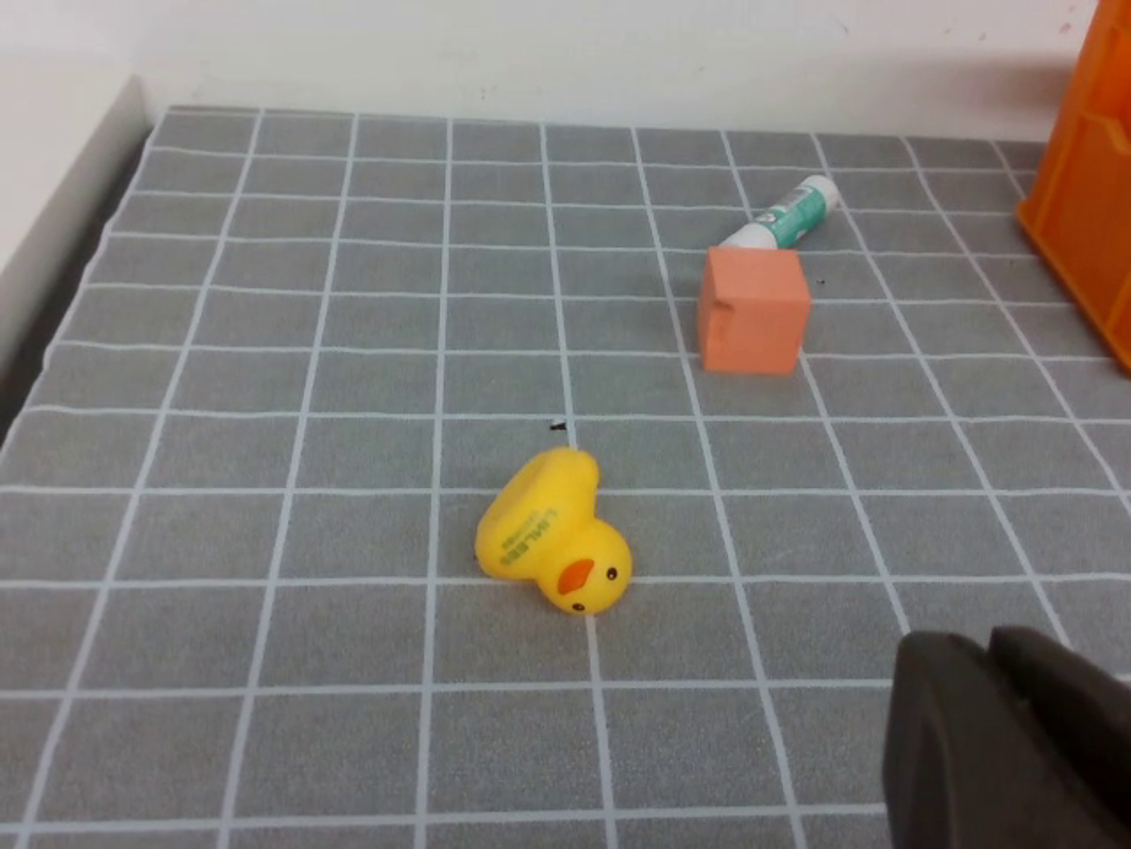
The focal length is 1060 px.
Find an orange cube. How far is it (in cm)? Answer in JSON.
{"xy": [755, 292], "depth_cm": 41.1}
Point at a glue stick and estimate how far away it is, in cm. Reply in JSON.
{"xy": [774, 229], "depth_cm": 48.1}
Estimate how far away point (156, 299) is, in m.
0.45
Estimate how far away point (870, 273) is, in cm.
48.9
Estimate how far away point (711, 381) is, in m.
0.42
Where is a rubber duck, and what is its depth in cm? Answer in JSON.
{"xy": [539, 535], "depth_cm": 32.6}
